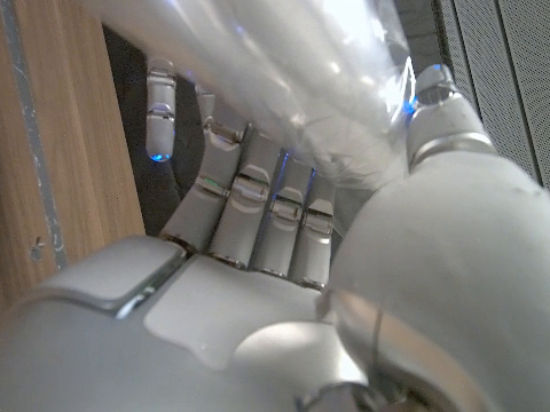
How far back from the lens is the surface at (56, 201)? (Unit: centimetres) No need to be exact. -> 30
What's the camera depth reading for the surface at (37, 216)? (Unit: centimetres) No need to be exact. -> 27
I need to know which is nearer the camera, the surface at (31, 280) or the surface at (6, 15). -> surface at (31, 280)
